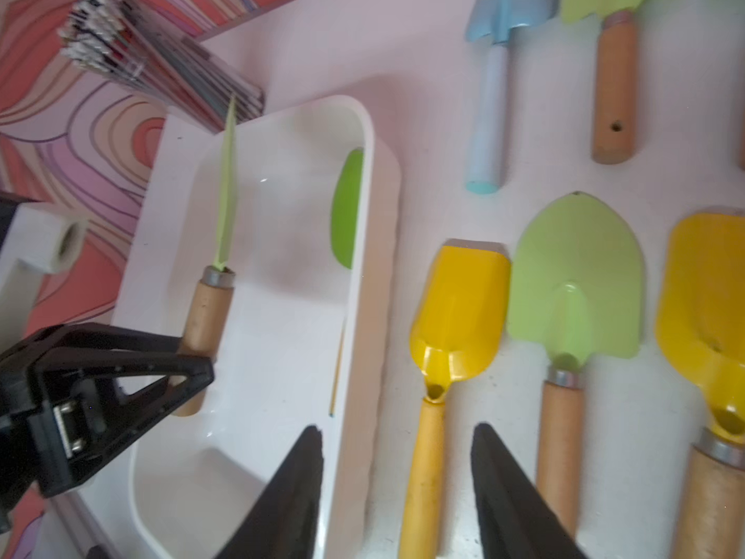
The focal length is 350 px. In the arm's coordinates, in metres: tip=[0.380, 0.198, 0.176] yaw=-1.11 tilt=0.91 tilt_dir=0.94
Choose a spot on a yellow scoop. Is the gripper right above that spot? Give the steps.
Yellow scoop: at (459, 312)
Where the gripper would land: (528, 401)
Offset right in the image ~ -0.036 m
Offset up in the image ~ 0.054 m
Image right, in the arm's axes = (cos(yaw), sin(yaw)) = (cos(-1.11), sin(-1.11)) = (0.445, -0.896)
Image up, in the arm's axes = (-sin(yaw), cos(yaw)) = (0.896, 0.445)
Move = offset right * image right + offset up * image up = -0.036 * (0.445, -0.896) + 0.054 * (0.896, 0.445) = (0.032, 0.056) m
Goal = tip + move = (0.380, 0.198) + (0.032, 0.056) = (0.412, 0.254) m
Distance to move = sqrt(0.032**2 + 0.056**2) = 0.064 m
Lined up (within 0.02 m)? 0.064 >= 0.02, so no
